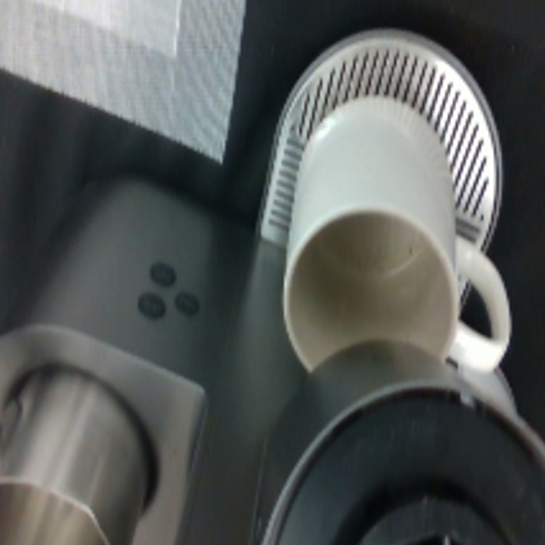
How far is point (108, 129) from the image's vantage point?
457 millimetres

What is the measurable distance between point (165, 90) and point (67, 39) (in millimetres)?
69

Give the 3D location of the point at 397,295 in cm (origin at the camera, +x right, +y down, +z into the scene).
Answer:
(8.2, 1.0, 41.1)

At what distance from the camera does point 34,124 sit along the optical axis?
46.6 centimetres

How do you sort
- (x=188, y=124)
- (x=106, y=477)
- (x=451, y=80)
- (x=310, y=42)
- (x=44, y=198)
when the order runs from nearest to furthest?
1. (x=106, y=477)
2. (x=451, y=80)
3. (x=310, y=42)
4. (x=188, y=124)
5. (x=44, y=198)

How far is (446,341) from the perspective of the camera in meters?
0.344

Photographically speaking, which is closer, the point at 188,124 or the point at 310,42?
the point at 310,42

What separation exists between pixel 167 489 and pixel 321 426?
22.0 centimetres

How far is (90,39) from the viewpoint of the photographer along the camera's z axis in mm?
433

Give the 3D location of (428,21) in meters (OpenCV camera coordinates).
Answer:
(0.096, -0.103, 0.386)

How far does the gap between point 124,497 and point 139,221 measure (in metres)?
0.126

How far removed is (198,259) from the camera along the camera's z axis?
0.416m

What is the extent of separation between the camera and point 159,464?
38.2 cm

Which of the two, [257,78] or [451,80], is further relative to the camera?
[257,78]

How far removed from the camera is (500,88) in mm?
394

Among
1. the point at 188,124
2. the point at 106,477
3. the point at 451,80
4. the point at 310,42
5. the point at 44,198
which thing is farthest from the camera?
the point at 44,198

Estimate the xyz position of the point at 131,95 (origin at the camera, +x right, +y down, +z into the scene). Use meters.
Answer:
(-0.098, -0.082, 0.444)

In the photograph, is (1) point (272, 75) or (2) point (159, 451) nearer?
(2) point (159, 451)

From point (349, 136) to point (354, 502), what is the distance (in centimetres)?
20.6

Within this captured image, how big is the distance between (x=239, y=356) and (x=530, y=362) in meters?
0.233

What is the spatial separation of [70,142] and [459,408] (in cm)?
35.6

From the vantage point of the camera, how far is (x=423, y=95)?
0.381m

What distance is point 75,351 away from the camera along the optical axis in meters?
0.358
